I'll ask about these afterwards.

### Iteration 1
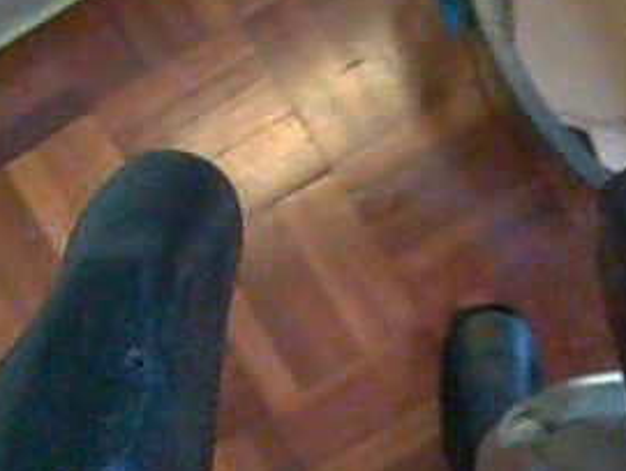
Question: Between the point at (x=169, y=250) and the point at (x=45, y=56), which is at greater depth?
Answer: the point at (x=45, y=56)

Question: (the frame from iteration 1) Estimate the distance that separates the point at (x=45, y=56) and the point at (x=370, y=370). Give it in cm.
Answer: 32.1 cm


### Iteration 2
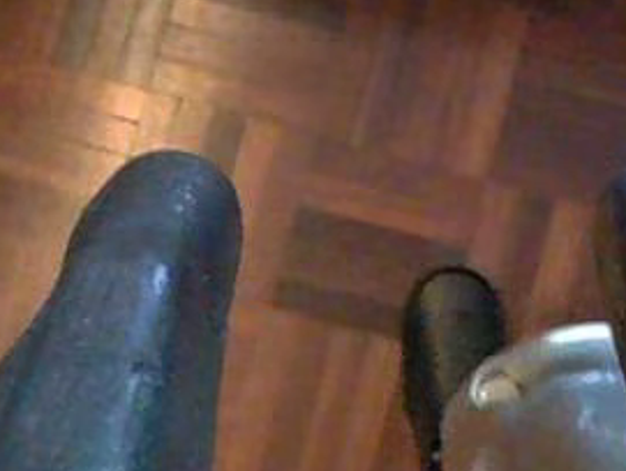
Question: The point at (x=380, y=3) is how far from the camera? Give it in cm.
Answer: 64.7 cm


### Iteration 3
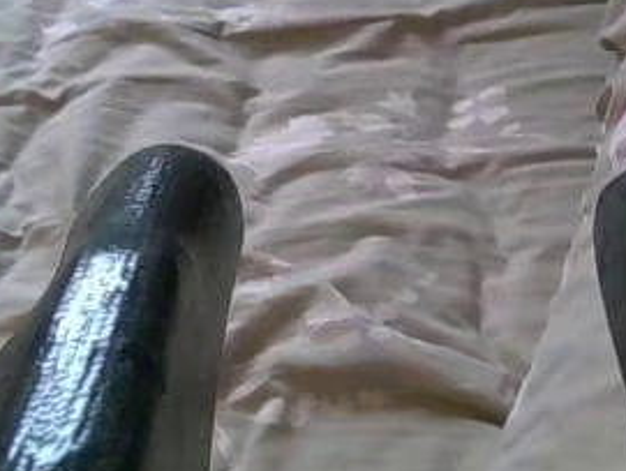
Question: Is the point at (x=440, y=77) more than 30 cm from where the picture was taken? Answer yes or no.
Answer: yes

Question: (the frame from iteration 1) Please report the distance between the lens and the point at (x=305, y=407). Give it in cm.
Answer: 67.1 cm

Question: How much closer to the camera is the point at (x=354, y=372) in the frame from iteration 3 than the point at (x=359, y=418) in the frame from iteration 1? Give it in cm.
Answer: 20.2 cm

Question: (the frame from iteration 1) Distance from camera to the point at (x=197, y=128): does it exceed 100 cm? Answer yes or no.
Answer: no

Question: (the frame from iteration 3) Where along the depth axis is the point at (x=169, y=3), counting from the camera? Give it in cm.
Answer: 71.0 cm

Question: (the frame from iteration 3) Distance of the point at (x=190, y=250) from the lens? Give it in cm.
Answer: 8.4 cm

